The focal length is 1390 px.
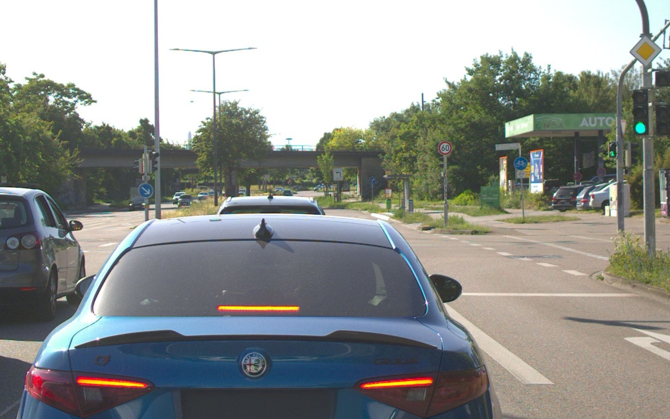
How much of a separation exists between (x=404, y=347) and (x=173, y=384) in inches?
32.0

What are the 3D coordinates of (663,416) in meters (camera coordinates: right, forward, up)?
(2.32, 9.87, -1.45)

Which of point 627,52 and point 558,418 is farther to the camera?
point 627,52

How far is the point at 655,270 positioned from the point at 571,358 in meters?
9.93

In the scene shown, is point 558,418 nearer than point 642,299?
Yes

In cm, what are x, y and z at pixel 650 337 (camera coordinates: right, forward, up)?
(345, 1531, -139)

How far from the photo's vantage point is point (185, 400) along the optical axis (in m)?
4.59

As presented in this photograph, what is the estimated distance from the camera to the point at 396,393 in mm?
4653

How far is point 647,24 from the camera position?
24.7 metres

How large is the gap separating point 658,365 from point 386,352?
8712mm

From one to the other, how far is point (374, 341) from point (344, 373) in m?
0.28

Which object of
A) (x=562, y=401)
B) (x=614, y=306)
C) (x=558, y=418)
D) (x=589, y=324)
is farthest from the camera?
(x=614, y=306)

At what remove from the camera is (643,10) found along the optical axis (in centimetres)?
2469

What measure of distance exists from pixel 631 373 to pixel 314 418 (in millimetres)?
8121

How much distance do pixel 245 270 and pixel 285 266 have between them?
178 mm

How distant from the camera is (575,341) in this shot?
587 inches

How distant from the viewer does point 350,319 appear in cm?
473

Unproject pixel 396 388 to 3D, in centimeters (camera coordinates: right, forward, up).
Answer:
(20, 462, -59)

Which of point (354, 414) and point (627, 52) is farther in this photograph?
point (627, 52)

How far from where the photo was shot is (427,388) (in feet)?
15.2

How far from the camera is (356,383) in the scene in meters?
4.58

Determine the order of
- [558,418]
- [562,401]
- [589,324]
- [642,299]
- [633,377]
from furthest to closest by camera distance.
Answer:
[642,299], [589,324], [633,377], [562,401], [558,418]

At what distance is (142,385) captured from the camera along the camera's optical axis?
4596 mm
